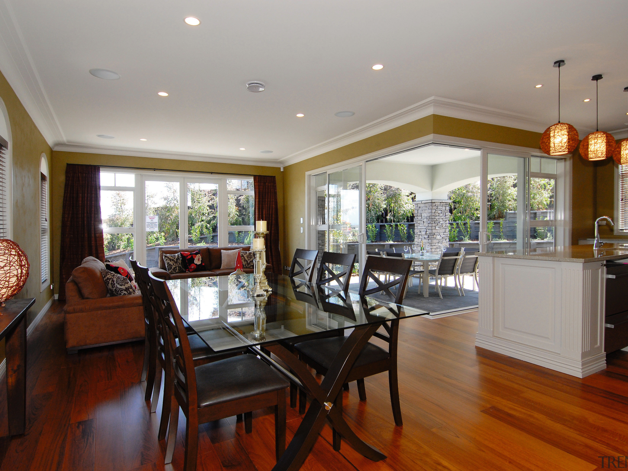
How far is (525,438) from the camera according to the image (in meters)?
2.03

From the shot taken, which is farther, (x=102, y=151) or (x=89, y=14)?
(x=102, y=151)

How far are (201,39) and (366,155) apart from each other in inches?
120

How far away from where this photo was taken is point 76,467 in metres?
1.75

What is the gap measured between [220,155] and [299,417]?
19.4 feet

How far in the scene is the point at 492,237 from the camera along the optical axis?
496 cm

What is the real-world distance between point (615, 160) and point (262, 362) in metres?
4.67

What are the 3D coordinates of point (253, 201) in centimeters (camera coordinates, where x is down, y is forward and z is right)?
(-70, 779, -127)

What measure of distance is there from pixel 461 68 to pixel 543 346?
2.45m

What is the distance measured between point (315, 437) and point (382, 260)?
1.16m

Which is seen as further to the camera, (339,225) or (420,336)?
(339,225)

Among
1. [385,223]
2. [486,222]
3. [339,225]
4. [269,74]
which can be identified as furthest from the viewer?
[385,223]

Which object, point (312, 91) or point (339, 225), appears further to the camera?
point (339, 225)

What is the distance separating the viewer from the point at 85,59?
3.03m

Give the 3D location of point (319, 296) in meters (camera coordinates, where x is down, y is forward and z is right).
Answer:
(0.42, 2.54, 0.04)

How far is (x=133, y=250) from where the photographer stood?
266 inches

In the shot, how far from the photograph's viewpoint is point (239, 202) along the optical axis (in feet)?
25.2

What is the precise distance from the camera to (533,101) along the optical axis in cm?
429

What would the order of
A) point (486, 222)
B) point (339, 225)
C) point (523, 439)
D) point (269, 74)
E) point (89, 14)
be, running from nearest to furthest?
point (523, 439) → point (89, 14) → point (269, 74) → point (486, 222) → point (339, 225)

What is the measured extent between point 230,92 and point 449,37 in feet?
6.95

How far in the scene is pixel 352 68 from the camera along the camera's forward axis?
3.29 m

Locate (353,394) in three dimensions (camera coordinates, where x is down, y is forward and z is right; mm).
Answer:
(1078, 2535, 267)

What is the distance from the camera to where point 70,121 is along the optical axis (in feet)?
15.8
